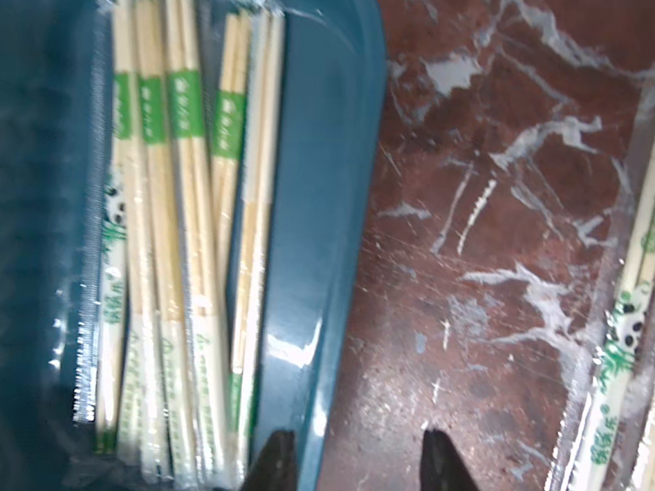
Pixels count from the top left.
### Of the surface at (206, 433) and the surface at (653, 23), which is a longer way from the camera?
surface at (206, 433)

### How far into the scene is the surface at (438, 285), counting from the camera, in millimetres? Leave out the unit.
199

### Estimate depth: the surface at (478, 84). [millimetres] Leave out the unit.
180

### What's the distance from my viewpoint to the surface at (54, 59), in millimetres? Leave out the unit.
207

